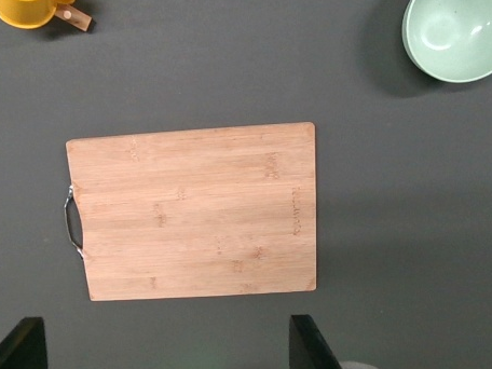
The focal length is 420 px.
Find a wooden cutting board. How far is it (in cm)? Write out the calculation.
Location: (193, 213)
Endpoints: (81, 219), (315, 206)
Size in the image = √((315 − 81)² + (219 − 206)²) = 234 px
True size ≈ 32.4 cm
Depth = focal length × true size ÷ size in the image = 420 × 32.4 ÷ 234 = 58.2 cm
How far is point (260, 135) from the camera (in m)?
0.547
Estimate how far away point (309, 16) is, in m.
0.520
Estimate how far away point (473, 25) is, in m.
0.506
